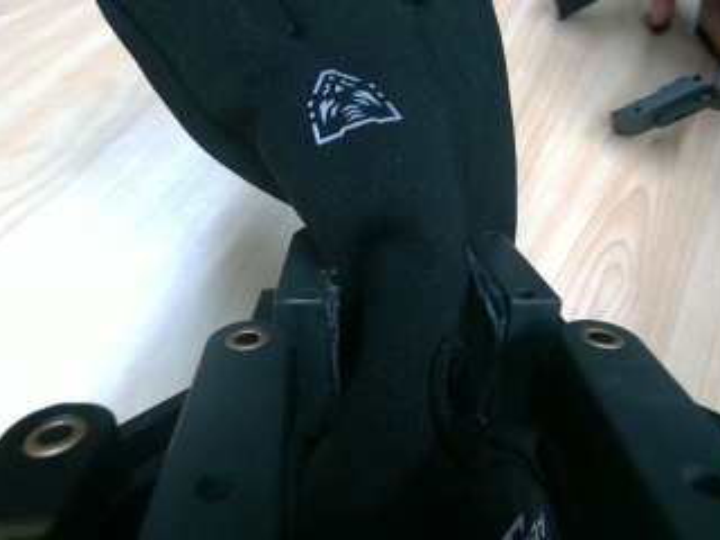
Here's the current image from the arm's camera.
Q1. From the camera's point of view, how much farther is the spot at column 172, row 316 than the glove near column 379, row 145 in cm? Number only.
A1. 9.1

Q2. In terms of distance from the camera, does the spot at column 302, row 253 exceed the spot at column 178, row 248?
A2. no

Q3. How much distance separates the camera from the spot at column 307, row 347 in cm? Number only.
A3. 8.4

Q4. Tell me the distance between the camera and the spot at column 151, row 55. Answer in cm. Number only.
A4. 9.9

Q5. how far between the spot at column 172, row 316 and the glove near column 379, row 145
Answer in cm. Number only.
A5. 12.4

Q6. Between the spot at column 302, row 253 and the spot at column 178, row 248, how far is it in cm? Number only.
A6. 11.3

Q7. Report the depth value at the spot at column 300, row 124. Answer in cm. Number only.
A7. 9.5

